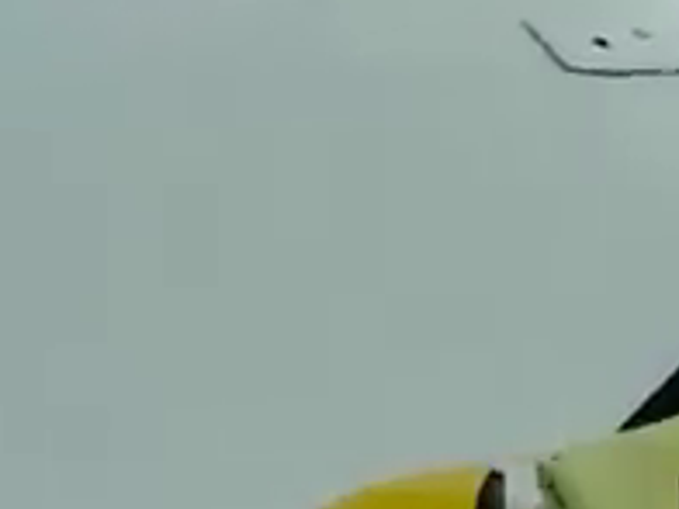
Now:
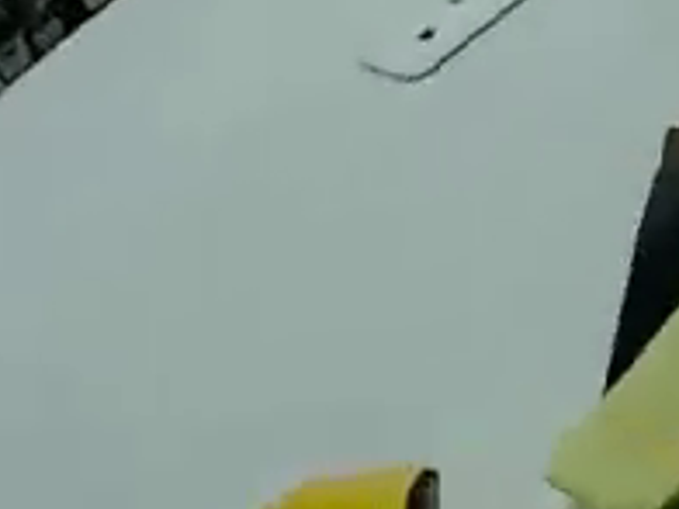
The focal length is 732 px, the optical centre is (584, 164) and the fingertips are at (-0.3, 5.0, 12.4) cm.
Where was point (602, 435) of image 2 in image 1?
[611, 469]
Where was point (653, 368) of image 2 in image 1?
[676, 439]
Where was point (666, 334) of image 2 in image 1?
out of view
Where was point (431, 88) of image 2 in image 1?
[585, 89]
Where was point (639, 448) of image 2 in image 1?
[635, 497]
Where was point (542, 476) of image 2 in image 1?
[539, 470]
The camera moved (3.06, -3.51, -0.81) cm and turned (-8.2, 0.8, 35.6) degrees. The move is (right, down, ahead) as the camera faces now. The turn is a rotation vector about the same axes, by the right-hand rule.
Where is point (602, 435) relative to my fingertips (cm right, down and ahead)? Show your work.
In image 1: (611, 469)
Lens distortion: noticeable, but triangulation still works here
Corrected for the turn = (611, 469) rotated by (8.2, -0.8, -35.6) degrees = (735, 293)
Disparity in y = 293 - 435 = -142 px
Pixels from centre = 293 - 164 = 129 px
Depth = (focal length * move down - pixels from centre * move ahead) / disparity = (732 * (-3.51) - 129 * (-0.81)) / (-142) = (-2569.32 - (-104.49)) / (-142) = -2464.83 / (-142) = 17.4 cm
Right of the camera: about 0.4 cm
Down from the camera: about 6.8 cm
Offset = (right, down, depth) - fingertips = (0.4, 6.8, 17.4) - (-0.3, 5.0, 12.4) = (0.7, 1.8, 5.0) cm
Would closing now pinch that exact spot? no
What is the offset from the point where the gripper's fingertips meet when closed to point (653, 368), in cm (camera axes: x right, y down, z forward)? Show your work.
In image 1: (676, 439)
Lens distortion: noticeable, but triangulation still works here
Corrected for the turn = (676, 439) rotated by (8.2, -0.8, -35.6) degrees = (770, 234)
Disparity in y = 234 - 368 = -134 px
Pixels from centre = 234 - 164 = 70 px
Depth = (focal length * move down - pixels from centre * move ahead) / disparity = (732 * (-3.51) - 70 * (-0.81)) / (-134) = (-2569.32 - (-56.7)) / (-134) = -2512.62 / (-134) = 18.8 cm
Right of the camera: about 1.8 cm
Down from the camera: about 5.4 cm
Offset = (right, down, depth) - fingertips = (1.8, 5.4, 18.8) - (-0.3, 5.0, 12.4) = (2.1, 0.4, 6.4) cm
Would closing now pinch that exact spot? no
